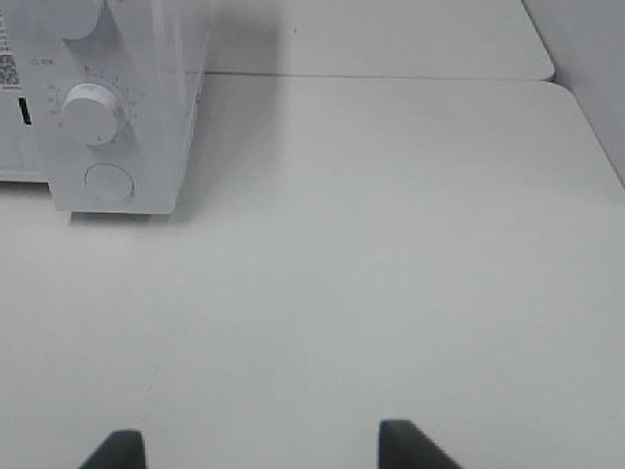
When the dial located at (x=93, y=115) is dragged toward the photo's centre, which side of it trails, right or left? left
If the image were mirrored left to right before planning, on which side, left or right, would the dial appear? right
